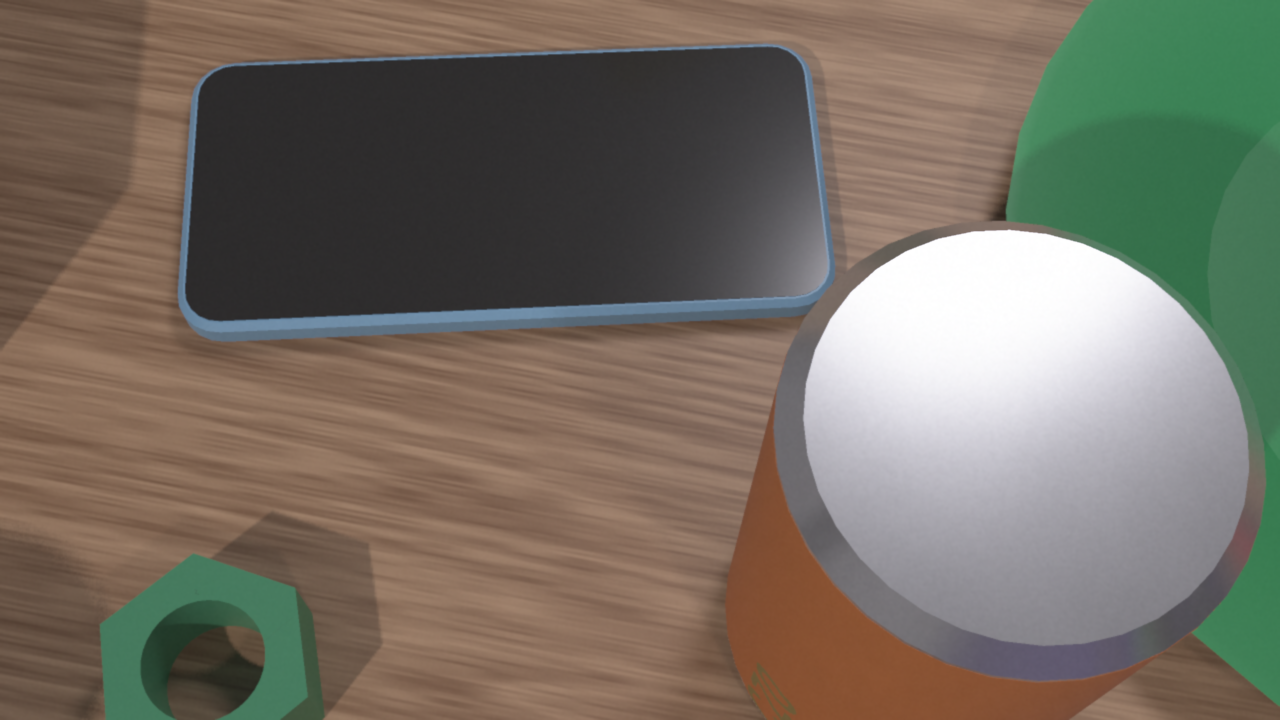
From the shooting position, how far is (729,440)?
0.344 m

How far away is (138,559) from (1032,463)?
0.197 m

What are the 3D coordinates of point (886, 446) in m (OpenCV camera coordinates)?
(0.036, 0.013, 0.227)

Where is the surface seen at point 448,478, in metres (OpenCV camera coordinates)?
(-0.042, 0.026, 0.339)

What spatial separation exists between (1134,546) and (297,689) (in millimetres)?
163

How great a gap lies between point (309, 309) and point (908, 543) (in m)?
0.173

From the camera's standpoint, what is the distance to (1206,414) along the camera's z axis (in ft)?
0.754

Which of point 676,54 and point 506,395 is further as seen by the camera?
point 676,54

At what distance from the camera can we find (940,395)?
0.755 feet

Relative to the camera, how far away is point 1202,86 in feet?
1.226

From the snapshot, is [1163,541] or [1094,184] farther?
[1094,184]

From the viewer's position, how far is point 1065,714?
24.9 cm

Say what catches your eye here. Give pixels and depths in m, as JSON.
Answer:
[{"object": "can", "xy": [990, 484], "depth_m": 0.224}, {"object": "phone", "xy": [503, 192], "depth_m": 0.360}]

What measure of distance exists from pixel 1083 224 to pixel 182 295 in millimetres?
205

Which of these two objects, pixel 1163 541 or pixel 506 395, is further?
pixel 506 395

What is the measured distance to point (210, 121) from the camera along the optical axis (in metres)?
0.366

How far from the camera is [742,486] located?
1.116 feet

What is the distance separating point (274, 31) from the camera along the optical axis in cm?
38.7
